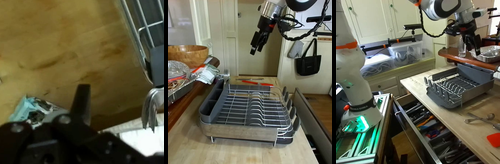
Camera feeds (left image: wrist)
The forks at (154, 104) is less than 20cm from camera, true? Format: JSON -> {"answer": false}
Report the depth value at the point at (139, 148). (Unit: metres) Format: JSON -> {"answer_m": 0.475}
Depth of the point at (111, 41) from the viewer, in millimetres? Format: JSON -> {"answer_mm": 504}
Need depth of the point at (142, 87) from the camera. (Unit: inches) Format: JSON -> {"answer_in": 22.9}
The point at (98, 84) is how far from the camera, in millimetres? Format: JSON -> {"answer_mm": 581}
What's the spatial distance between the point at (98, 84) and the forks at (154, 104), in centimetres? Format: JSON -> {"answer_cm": 22.8}
